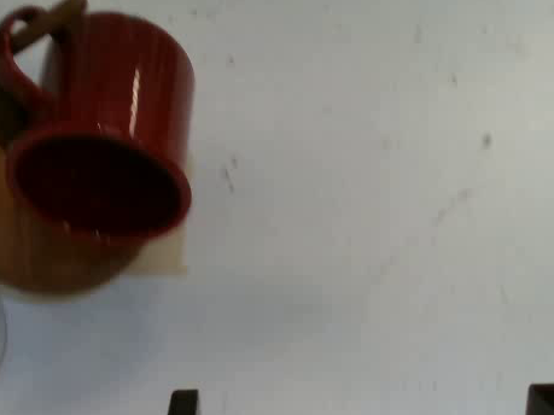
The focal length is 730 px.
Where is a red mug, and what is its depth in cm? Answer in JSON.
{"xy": [95, 163], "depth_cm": 43.8}
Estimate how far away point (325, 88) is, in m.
0.501
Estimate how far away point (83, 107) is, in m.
0.362
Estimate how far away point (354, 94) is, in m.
0.496
